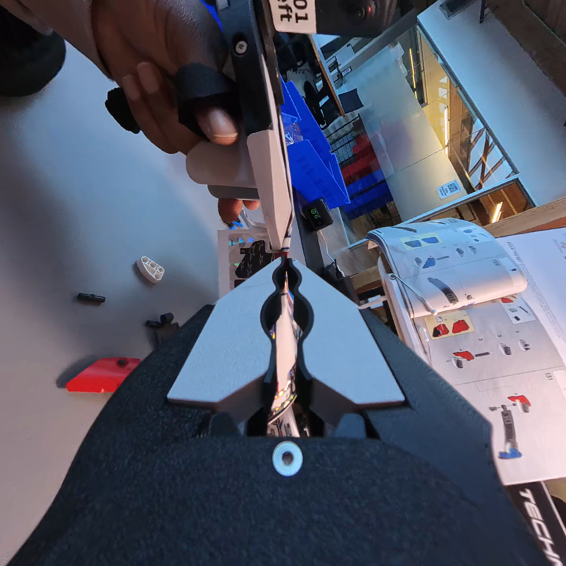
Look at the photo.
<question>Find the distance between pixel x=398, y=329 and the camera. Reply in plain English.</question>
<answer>0.448 m, roughly.</answer>
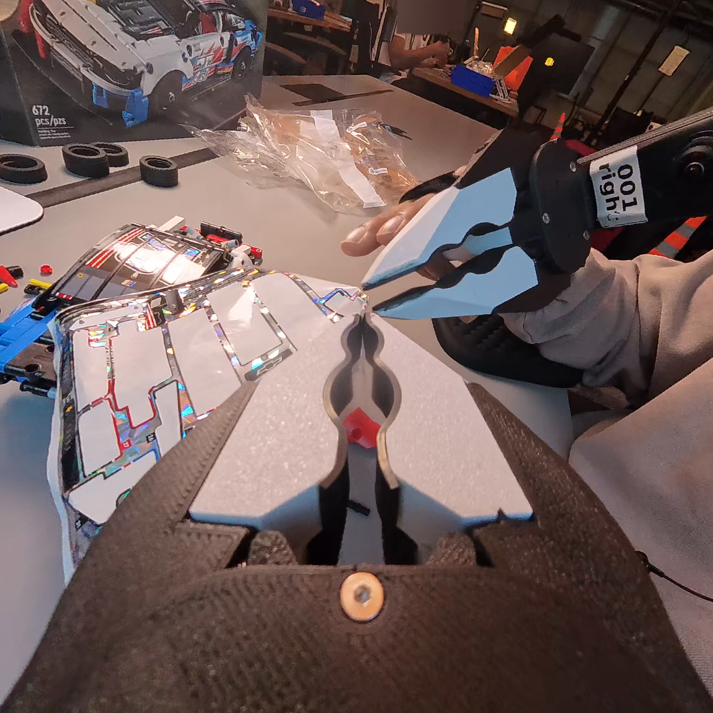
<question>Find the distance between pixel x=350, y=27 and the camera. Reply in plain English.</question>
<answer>3.413 m, roughly.</answer>
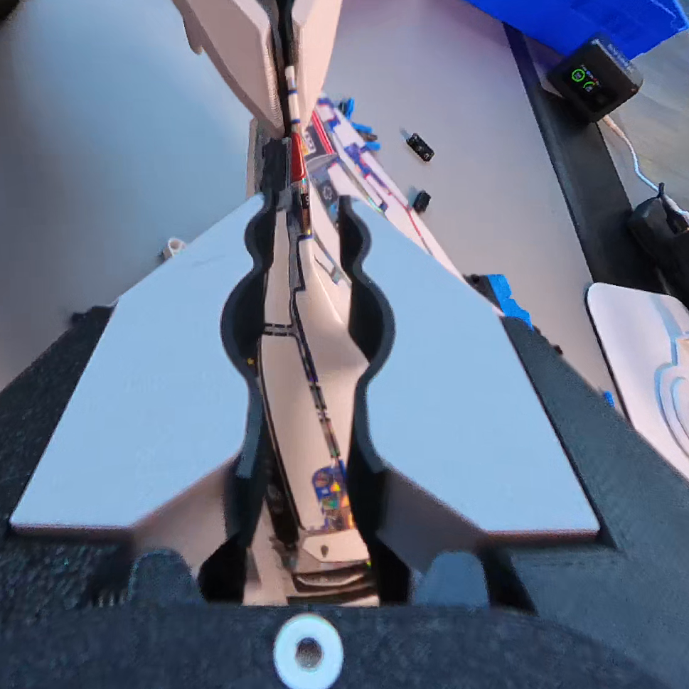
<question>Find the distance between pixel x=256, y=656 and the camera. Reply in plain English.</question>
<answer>0.054 m, roughly.</answer>
